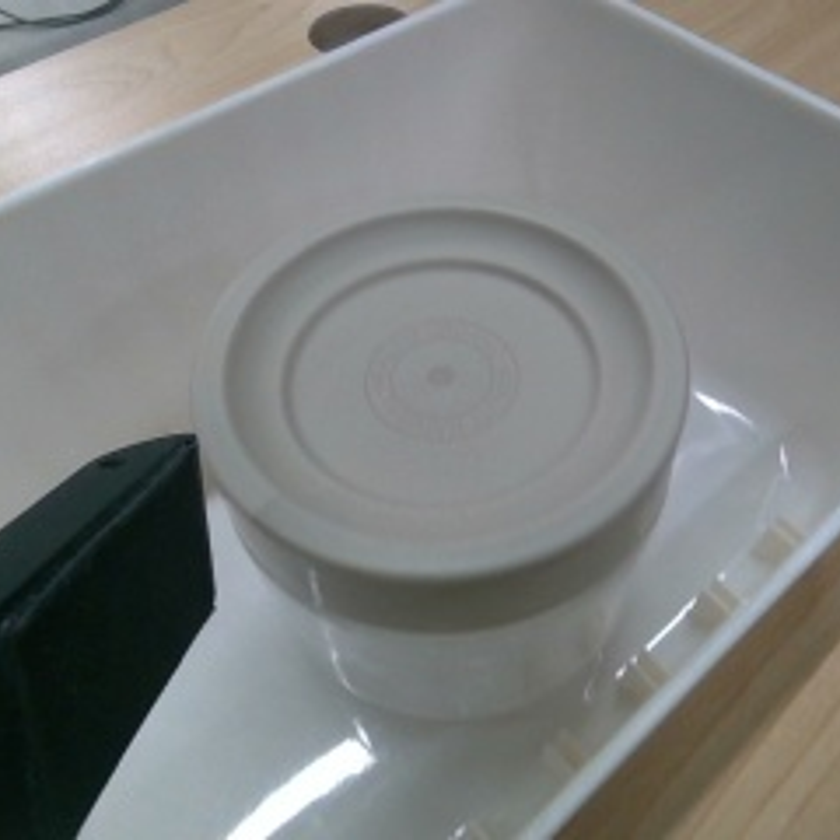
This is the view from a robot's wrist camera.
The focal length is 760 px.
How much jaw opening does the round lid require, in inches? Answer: 2.9
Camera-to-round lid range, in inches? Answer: 5.0
